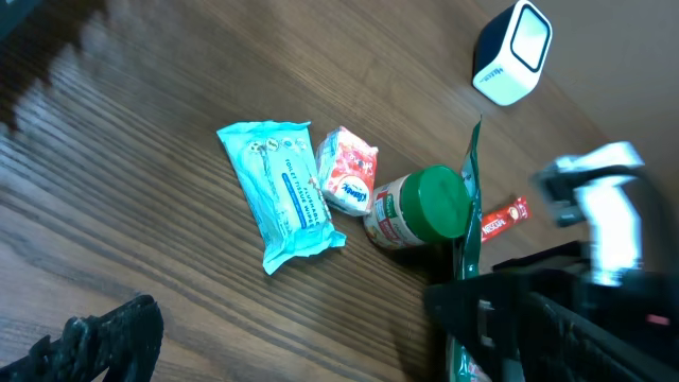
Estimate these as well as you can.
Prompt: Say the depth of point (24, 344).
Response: 0.201 m

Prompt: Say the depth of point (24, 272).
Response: 0.209 m

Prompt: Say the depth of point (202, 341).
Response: 0.249 m

